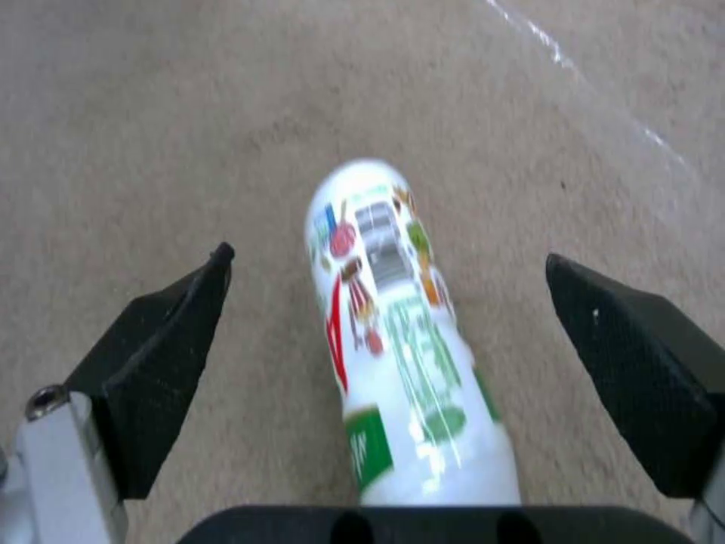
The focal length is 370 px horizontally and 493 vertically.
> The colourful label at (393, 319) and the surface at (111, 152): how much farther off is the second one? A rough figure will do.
108 mm
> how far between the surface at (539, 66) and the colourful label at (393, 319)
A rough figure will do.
205 mm
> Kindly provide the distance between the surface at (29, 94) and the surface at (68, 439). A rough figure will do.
287 mm
